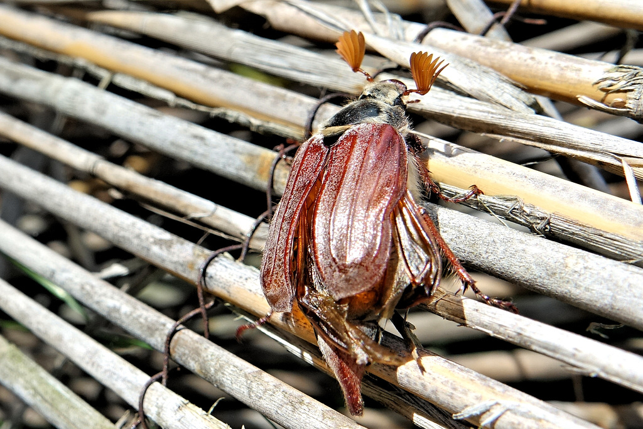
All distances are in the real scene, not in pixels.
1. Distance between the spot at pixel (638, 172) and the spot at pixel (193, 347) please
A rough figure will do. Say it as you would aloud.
Four centimetres.
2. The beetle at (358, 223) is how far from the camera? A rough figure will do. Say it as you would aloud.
Six centimetres.
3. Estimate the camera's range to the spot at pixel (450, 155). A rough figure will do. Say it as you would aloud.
Seven centimetres.
